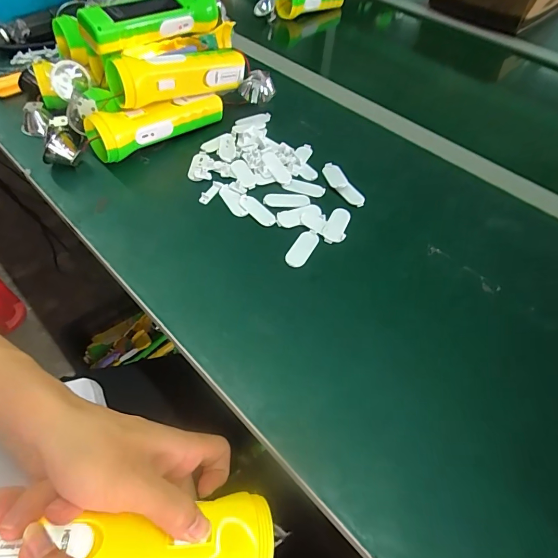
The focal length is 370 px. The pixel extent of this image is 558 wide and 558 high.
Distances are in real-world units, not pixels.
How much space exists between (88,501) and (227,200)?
0.29m

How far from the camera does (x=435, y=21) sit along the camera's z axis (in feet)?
2.93

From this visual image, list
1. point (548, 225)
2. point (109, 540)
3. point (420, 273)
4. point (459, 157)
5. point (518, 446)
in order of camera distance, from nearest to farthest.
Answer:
point (109, 540) → point (518, 446) → point (420, 273) → point (548, 225) → point (459, 157)

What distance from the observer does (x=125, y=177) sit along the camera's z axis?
41.8cm

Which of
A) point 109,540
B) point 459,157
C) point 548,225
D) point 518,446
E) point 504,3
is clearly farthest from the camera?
point 504,3

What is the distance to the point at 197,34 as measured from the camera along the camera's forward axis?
465 mm

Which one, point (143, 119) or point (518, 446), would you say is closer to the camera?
point (518, 446)

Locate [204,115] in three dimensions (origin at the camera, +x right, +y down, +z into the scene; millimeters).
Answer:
(-94, -206, 463)

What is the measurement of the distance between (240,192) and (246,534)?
313 mm

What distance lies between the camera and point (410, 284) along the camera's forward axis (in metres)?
0.35

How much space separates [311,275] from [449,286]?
0.438ft

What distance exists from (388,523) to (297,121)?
0.47 meters

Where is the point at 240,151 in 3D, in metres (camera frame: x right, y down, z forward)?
(-0.047, -0.157, 0.452)

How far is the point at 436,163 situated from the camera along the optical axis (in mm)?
471

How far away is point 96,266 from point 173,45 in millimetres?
839

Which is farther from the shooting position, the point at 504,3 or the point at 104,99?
the point at 504,3

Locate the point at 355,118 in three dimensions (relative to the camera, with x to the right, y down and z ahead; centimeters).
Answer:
(10.8, -22.5, 51.9)

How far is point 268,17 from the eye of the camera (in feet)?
2.47

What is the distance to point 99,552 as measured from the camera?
20.2 centimetres

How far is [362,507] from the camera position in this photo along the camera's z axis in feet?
0.79

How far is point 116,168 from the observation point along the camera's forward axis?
0.43m

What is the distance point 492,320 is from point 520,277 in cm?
6.2

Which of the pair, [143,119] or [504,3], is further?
[504,3]
